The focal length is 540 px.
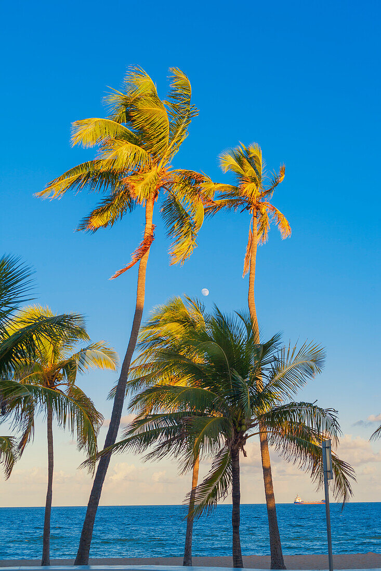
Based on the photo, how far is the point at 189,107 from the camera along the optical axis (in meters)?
16.1

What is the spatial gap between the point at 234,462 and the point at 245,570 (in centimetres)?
223

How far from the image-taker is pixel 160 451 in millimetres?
12688

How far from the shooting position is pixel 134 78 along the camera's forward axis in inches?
601

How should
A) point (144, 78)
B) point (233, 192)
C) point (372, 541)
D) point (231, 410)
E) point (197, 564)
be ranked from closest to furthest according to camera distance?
1. point (231, 410)
2. point (144, 78)
3. point (233, 192)
4. point (197, 564)
5. point (372, 541)

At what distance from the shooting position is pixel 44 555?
1777 centimetres

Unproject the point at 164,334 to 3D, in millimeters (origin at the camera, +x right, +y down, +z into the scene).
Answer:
(-788, 1489, 16406)

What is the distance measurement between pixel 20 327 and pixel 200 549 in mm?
33579

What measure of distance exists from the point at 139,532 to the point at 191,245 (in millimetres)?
53473

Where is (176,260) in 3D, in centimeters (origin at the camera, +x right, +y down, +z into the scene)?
(-41, -72, 1584)

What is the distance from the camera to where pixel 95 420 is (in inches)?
623

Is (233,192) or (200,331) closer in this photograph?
(200,331)

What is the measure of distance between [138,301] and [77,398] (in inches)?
175

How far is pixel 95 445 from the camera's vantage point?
11.0 metres

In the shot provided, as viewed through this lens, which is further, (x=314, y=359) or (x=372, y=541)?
(x=372, y=541)

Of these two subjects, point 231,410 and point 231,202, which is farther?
point 231,202

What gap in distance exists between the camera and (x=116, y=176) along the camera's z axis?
51.8 feet

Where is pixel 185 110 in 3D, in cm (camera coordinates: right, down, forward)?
(-15, -520, 1605)

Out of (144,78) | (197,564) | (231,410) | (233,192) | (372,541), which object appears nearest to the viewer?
(231,410)

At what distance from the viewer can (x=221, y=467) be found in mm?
11773

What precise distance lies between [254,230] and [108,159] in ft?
19.3

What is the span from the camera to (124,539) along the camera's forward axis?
172ft

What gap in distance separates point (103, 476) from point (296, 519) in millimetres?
71158
